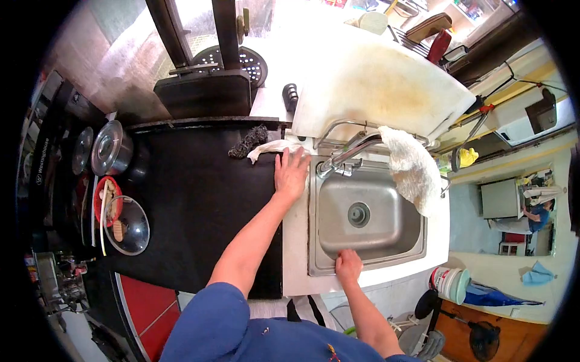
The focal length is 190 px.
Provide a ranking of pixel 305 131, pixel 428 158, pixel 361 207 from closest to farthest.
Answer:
pixel 428 158
pixel 305 131
pixel 361 207

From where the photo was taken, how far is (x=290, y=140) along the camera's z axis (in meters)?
0.584

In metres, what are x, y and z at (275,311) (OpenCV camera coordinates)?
(-0.074, 0.362, 0.463)

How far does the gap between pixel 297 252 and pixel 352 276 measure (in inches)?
7.29

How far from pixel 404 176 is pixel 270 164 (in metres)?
0.395

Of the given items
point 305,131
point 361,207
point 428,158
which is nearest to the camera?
point 428,158

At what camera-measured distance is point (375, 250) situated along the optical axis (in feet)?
2.396

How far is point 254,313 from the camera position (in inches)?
17.21

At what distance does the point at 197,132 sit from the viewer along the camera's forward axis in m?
0.540

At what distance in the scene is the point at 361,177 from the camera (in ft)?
2.553

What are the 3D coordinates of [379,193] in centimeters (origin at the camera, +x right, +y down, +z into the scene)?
(35.7, 1.7, 79.0)

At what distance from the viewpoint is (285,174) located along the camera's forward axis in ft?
1.656

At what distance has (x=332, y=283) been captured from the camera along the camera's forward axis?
544mm

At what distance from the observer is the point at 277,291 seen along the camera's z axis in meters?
0.562

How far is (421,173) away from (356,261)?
0.375 m

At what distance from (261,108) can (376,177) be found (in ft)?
1.832

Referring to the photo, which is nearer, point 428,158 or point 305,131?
point 428,158

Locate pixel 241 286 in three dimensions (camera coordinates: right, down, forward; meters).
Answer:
(-0.100, 0.165, 0.275)

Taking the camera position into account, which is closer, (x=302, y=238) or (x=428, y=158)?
(x=428, y=158)

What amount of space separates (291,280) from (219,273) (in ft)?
0.943

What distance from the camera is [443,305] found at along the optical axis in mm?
1467

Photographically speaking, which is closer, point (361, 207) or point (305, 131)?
point (305, 131)

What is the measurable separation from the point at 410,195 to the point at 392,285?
1.488 metres
